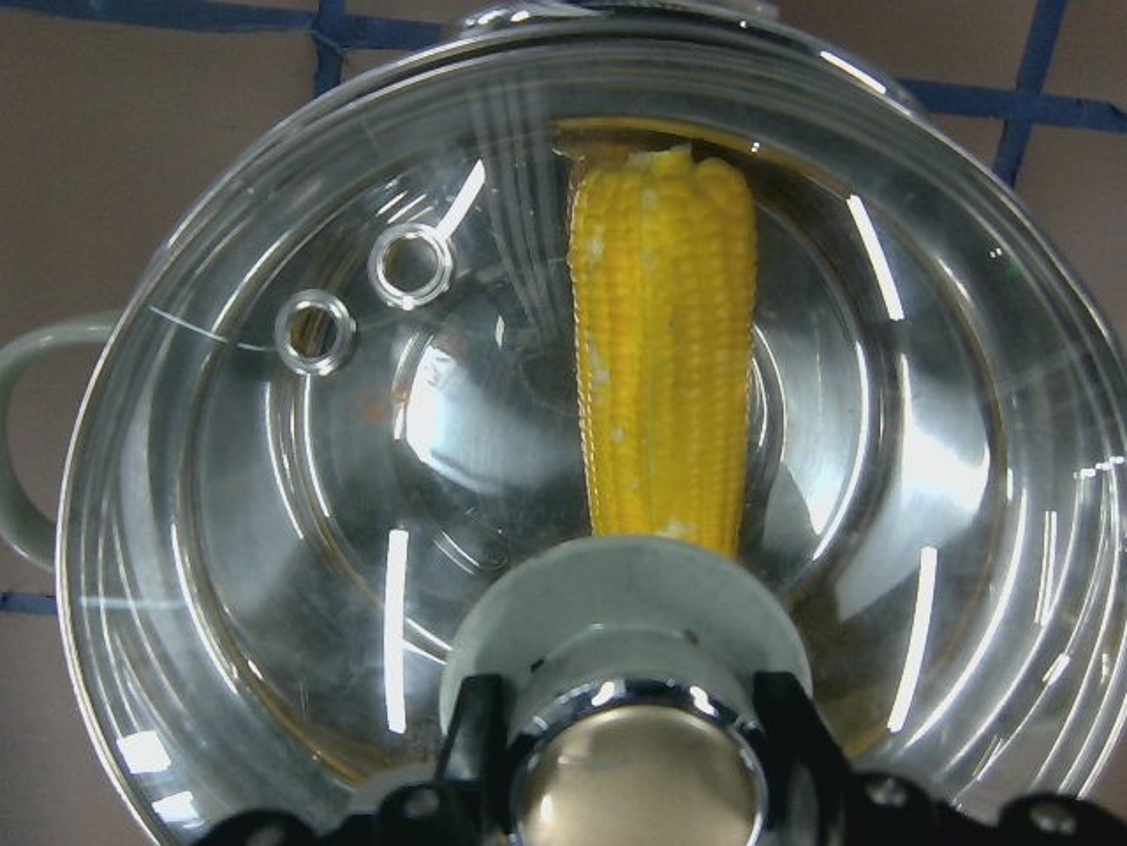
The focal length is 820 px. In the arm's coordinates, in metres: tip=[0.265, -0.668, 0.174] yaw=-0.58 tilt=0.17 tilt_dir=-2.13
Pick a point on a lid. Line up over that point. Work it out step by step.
Lid: pixel (326, 439)
Going straight down, the gripper lands at: (627, 718)
Gap right in the image: about -0.089 m
Gap up in the image: about 0.023 m
Image right, in the arm's axes = (cos(yaw), sin(yaw)) = (cos(-0.58), sin(-0.58)) = (0.836, -0.548)
Image up, in the arm's axes = (-sin(yaw), cos(yaw)) = (0.548, 0.836)
Move = gap right * image right + gap up * image up = -0.089 * (0.836, -0.548) + 0.023 * (0.548, 0.836) = (-0.062, 0.068) m
New position = tip + move = (0.265, -0.668) + (-0.062, 0.068) = (0.203, -0.600) m
Distance to move = sqrt((-0.062)^2 + 0.068^2) = 0.092 m
Lined up already (within 0.02 m)? 0.092 >= 0.02, so no
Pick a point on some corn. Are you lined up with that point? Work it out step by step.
Corn: pixel (662, 224)
Going straight down, the gripper lands at: (627, 718)
Gap right in the image: about 0.014 m
Gap up in the image: about 0.090 m
Image right, in the arm's axes = (cos(yaw), sin(yaw)) = (cos(-0.58), sin(-0.58)) = (0.836, -0.548)
Image up, in the arm's axes = (-sin(yaw), cos(yaw)) = (0.548, 0.836)
Move = gap right * image right + gap up * image up = 0.014 * (0.836, -0.548) + 0.090 * (0.548, 0.836) = (0.061, 0.068) m
New position = tip + move = (0.265, -0.668) + (0.061, 0.068) = (0.326, -0.600) m
Distance to move = sqrt(0.061^2 + 0.068^2) = 0.091 m
Lined up (within 0.02 m)? 0.091 >= 0.02, so no
